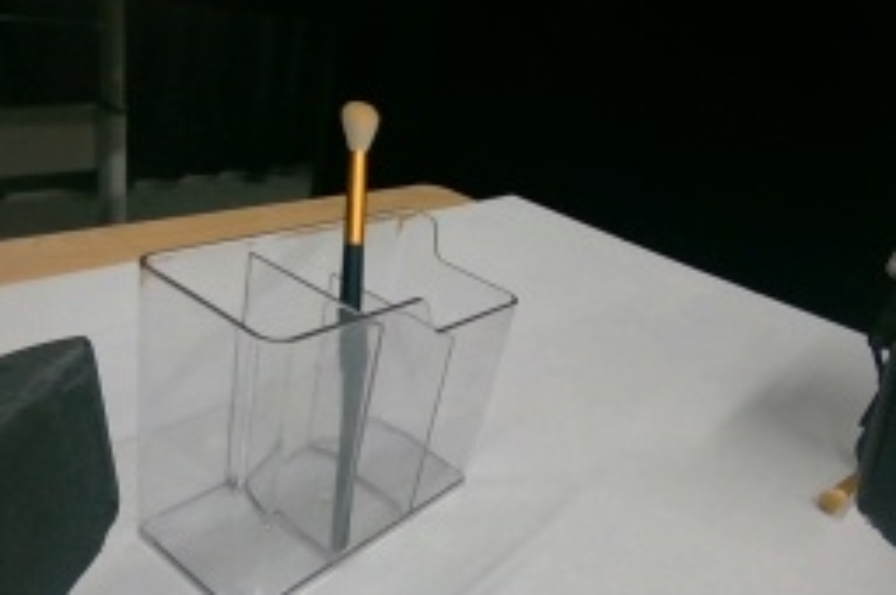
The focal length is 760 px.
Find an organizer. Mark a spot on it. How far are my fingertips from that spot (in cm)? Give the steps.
Where the fingertips would meet: pixel (467, 359), depth ≈ 10.8 cm
Organizer: pixel (313, 400), depth ≈ 21.5 cm
Forward = object depth - fingertip depth = 21.5 - 10.8 = 10.7 cm
Right of the fingertips ≈ -3.9 cm
Down from the fingertips ≈ 0.7 cm
Total distance = √(forward² + right² + down²) = √(10.7² + (-3.9)² + 0.7²) = 11.4 cm
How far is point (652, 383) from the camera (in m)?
0.46
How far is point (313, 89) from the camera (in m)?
2.76
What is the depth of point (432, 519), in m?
0.31
